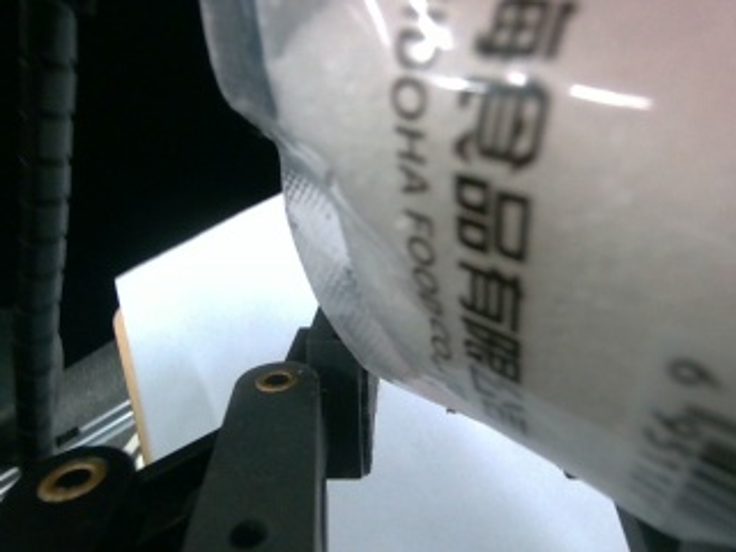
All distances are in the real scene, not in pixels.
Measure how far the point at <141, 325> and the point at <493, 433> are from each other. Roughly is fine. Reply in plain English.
The distance from the point at <141, 325> to the point at <493, 433> is 24 cm.
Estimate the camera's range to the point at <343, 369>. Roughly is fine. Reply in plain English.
The point at <343, 369> has a depth from the camera of 9 cm.
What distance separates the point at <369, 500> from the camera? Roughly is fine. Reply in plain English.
In camera coordinates, the point at <369, 500> has a depth of 21 cm.
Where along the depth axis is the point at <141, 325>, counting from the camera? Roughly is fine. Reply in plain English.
The point at <141, 325> appears at a camera distance of 34 cm.
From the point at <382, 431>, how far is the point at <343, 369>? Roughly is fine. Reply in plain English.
The distance separating the point at <382, 431> and the point at <343, 369> is roughly 15 cm.
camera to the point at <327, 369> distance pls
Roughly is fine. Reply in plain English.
The range from the camera to the point at <327, 369> is 9 cm.
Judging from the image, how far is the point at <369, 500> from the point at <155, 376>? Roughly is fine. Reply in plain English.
The point at <155, 376> lies at a distance from the point at <369, 500> of about 16 cm.
